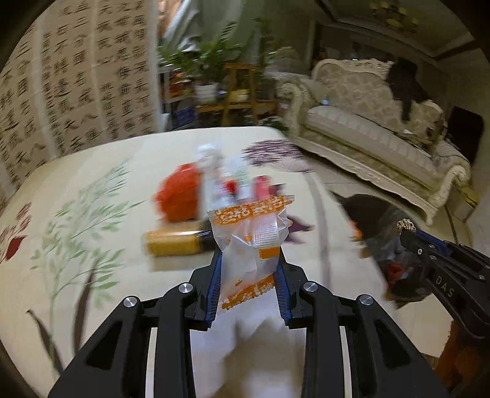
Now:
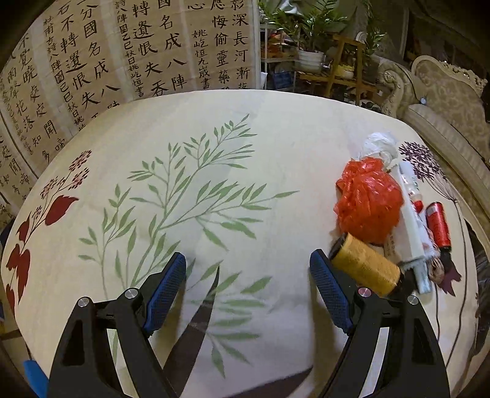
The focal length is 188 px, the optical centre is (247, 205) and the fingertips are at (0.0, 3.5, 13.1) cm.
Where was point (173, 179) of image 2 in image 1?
[80, 210]
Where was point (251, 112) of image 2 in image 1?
[131, 156]
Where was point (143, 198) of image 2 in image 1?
[64, 225]
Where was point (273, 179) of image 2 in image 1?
[133, 197]
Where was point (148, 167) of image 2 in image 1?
[67, 206]
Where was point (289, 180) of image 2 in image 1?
[142, 195]
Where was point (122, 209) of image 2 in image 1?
[53, 234]
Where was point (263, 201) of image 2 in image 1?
[125, 210]
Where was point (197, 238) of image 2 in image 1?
[89, 238]
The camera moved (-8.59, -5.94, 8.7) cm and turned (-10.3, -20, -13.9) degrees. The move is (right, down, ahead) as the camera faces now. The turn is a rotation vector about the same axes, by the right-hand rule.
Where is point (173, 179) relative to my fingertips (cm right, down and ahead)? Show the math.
Same point in image 1: (80, 210)
Lens distortion: too large to triangulate
Estimated depth ≈ 17.5 cm
Right of the camera ≈ -7.3 cm
Down from the camera ≈ -2.6 cm
From the fingertips = (right, down, depth) − fingertips = (-7.3, -2.6, 17.5) − (0.0, 3.5, 13.1) = (-7.3, -6.1, 4.4) cm
Would the fingertips close on that exact spot? no
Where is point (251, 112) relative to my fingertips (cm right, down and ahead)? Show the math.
Same point in image 1: (131, 156)
Lens distortion: too large to triangulate
Estimated depth ≈ 25.1 cm
Right of the camera ≈ 0.6 cm
Down from the camera ≈ -13.6 cm
From the fingertips = (right, down, depth) − fingertips = (0.6, -13.6, 25.1) − (0.0, 3.5, 13.1) = (0.6, -17.1, 12.0) cm
Would the fingertips close on that exact spot? no
